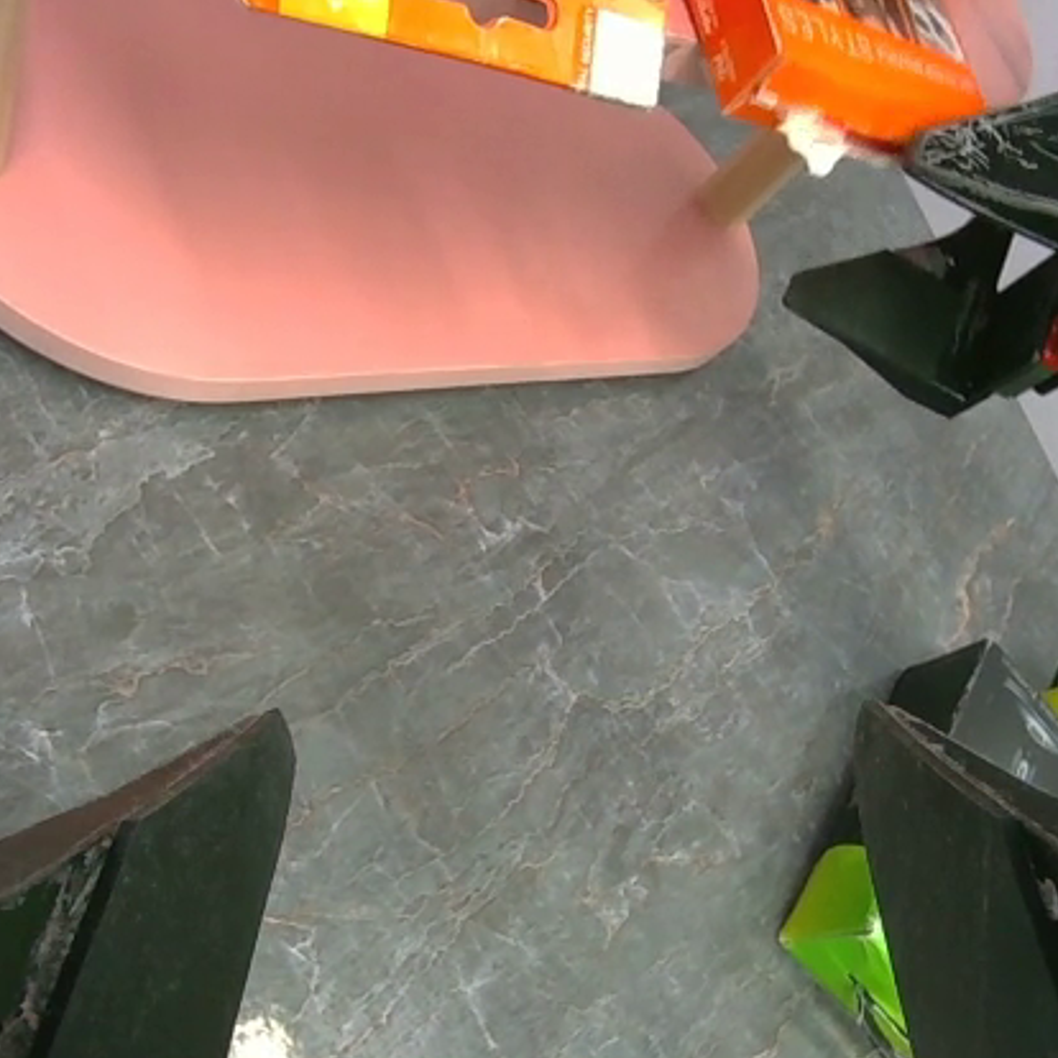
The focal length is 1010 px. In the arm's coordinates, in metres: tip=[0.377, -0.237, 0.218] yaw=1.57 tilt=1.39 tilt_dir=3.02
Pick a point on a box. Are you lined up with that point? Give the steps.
Box: at (870, 62)
Spot straight below the gripper: (223, 933)
Gap right in the picture ≈ 0.082 m
Gap up in the picture ≈ 0.198 m
Picture right, in the arm's axes = (cos(yaw), sin(yaw)) = (cos(1.57), sin(1.57)) = (0.001, 1.000)
Picture up, in the arm's axes = (-sin(yaw), cos(yaw)) = (-1.000, 0.001)
Move = gap right * picture right + gap up * picture up = 0.082 * (0.001, 1.000) + 0.198 * (-1.000, 0.001) = (-0.198, 0.082) m
Goal = tip + move = (0.377, -0.237) + (-0.198, 0.082) = (0.179, -0.155) m
Distance to move = sqrt((-0.198)^2 + 0.082^2) = 0.214 m
Lined up (within 0.02 m)? 0.214 >= 0.02, so no
